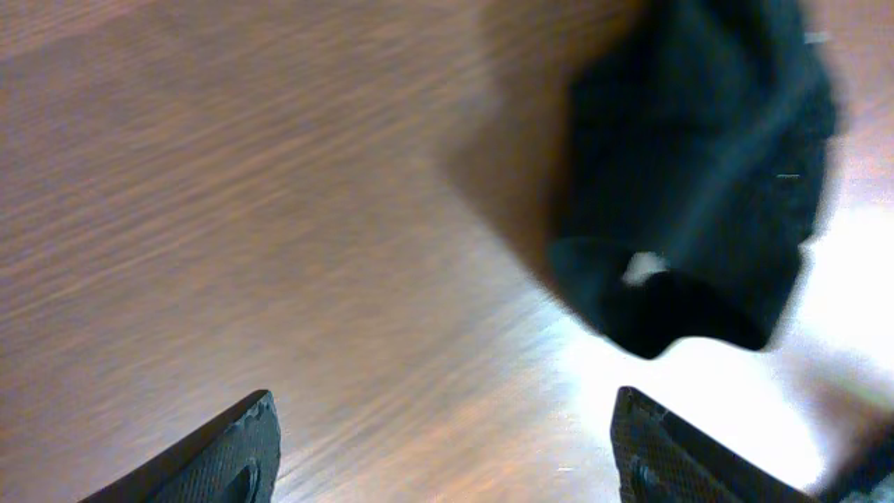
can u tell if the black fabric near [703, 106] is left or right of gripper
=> Pretty sure it's right.
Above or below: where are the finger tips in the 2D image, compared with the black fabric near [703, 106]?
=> In the 2D image, the finger tips are below the black fabric near [703, 106].
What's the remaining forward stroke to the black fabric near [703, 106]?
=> The black fabric near [703, 106]: 197 mm.
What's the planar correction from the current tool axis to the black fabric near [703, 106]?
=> The gripper should go 146 mm right and 34 mm up.
